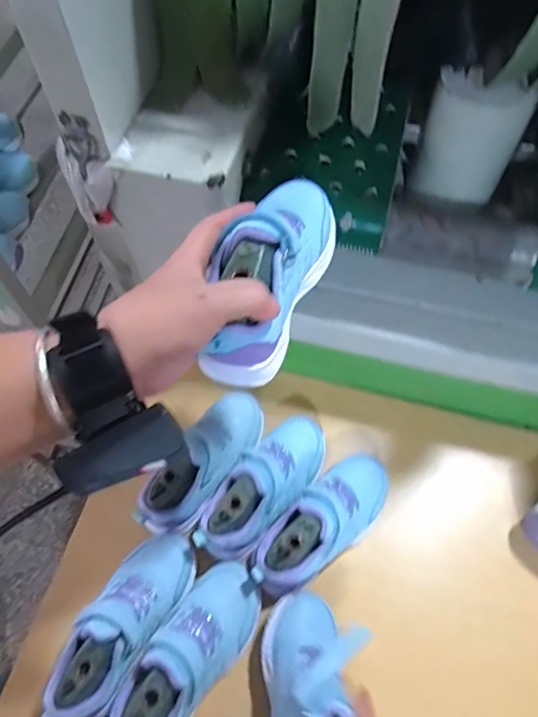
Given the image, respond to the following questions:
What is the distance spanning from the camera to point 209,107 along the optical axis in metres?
0.468

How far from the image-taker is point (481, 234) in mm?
474

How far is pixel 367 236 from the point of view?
0.485m

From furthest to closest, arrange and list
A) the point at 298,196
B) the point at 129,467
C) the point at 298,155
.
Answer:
the point at 298,155, the point at 298,196, the point at 129,467

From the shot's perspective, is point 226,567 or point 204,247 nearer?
point 204,247

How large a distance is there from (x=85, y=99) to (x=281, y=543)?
420 mm

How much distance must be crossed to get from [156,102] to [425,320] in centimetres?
35.7

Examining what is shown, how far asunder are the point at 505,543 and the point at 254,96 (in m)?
0.544

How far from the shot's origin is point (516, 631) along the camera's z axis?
53.6 centimetres

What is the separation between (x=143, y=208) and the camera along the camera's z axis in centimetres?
48.2

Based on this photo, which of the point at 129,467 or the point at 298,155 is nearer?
the point at 129,467

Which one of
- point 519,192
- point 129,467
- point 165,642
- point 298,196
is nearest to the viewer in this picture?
point 129,467

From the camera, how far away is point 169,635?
460 mm

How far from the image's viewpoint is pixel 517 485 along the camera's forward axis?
60.3 centimetres

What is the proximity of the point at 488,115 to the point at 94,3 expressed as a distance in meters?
0.369

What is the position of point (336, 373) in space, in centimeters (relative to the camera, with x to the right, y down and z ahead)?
(8.5, 1.9, 63.7)

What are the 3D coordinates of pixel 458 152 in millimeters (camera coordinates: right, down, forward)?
(199, -217, 534)

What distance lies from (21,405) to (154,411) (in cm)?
7.0

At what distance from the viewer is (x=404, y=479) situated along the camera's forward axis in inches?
23.83

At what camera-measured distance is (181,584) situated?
511mm

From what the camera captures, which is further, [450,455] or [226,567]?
[450,455]

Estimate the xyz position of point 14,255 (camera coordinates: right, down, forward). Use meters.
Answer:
(-0.317, -0.129, 0.626)

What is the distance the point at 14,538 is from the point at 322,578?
3.404ft
